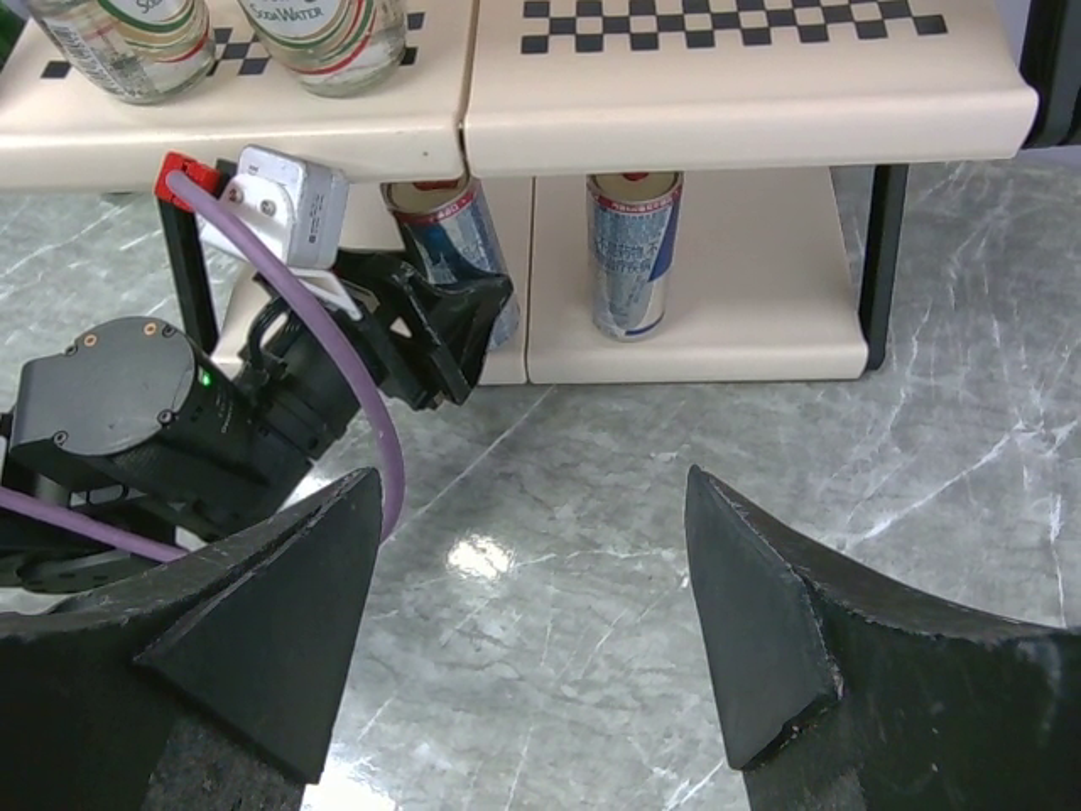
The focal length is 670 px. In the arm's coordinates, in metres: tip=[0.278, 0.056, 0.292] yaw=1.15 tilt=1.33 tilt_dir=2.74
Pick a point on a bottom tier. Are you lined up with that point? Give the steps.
Bottom tier: pixel (760, 288)
Spot straight below the gripper: (588, 638)
Gap right in the picture ≈ 0.127 m
Gap up in the picture ≈ 0.231 m
Picture right, in the arm's axes = (cos(yaw), sin(yaw)) = (cos(1.15), sin(1.15)) = (0.408, 0.913)
Picture up, in the arm's axes = (-sin(yaw), cos(yaw)) = (-0.913, 0.408)
Move = gap right × picture right + gap up × picture up = 0.127 × (0.408, 0.913) + 0.231 × (-0.913, 0.408) = (-0.159, 0.210) m
Goal = tip + move = (0.278, 0.056) + (-0.159, 0.210) = (0.119, 0.266) m
Distance to move = √((-0.159)² + 0.210²) = 0.263 m
Lined up (within 0.02 m)? 0.263 ≥ 0.02, so no
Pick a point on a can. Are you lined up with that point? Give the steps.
Can: pixel (632, 206)
Spot straight below the gripper: (588, 638)
Gap right in the picture ≈ 0.034 m
Gap up in the picture ≈ 0.199 m
Picture right, in the arm's axes = (cos(yaw), sin(yaw)) = (cos(1.15), sin(1.15)) = (0.408, 0.913)
Picture up, in the arm's axes = (-sin(yaw), cos(yaw)) = (-0.913, 0.408)
Move = gap right × picture right + gap up × picture up = 0.034 × (0.408, 0.913) + 0.199 × (-0.913, 0.408) = (-0.168, 0.112) m
Goal = tip + move = (0.278, 0.056) + (-0.168, 0.112) = (0.110, 0.168) m
Distance to move = √((-0.168)² + 0.112²) = 0.202 m
Lined up (within 0.02 m)? 0.202 ≥ 0.02, so no
